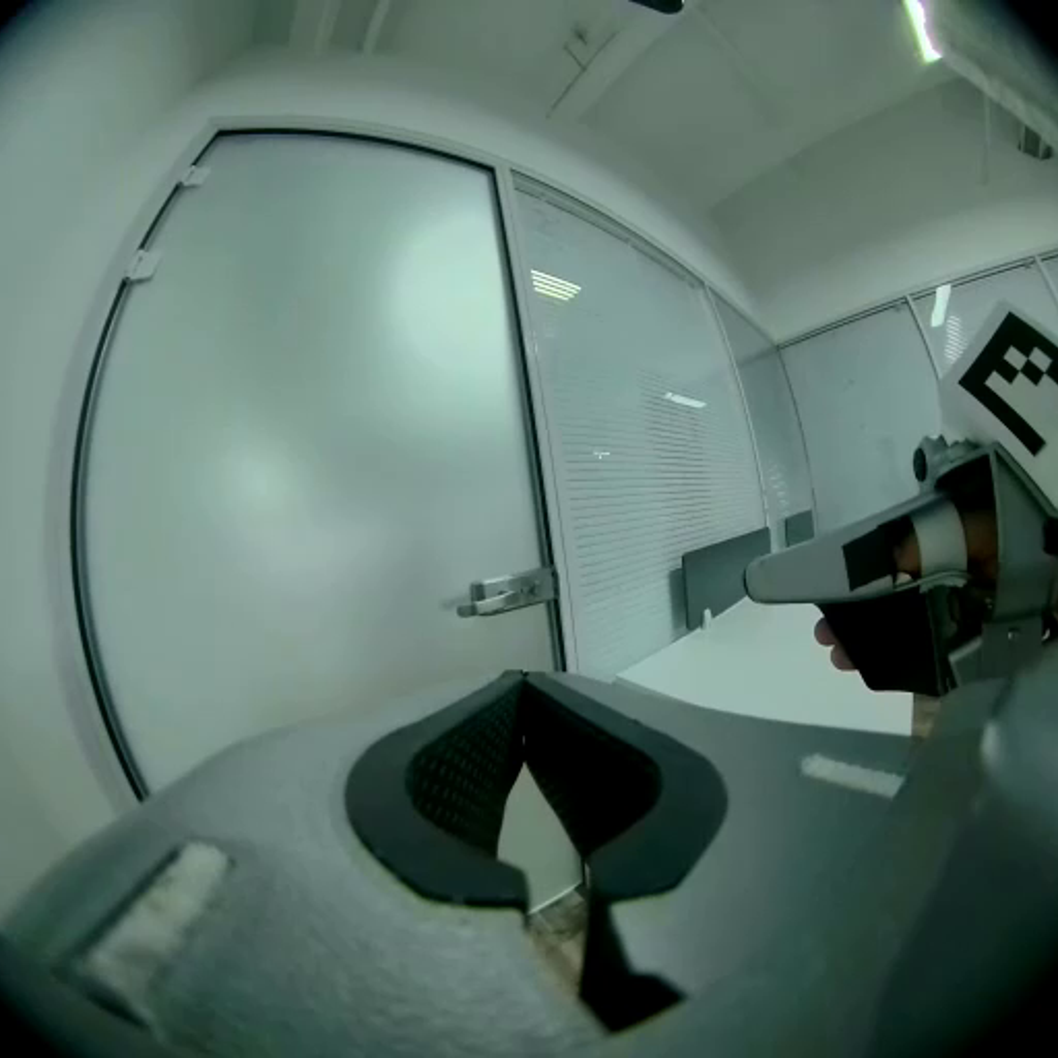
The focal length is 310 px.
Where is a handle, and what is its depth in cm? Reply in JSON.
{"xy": [509, 598], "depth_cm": 56.3}
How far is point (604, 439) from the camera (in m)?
0.75
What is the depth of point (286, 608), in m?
0.40
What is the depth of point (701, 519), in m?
0.94
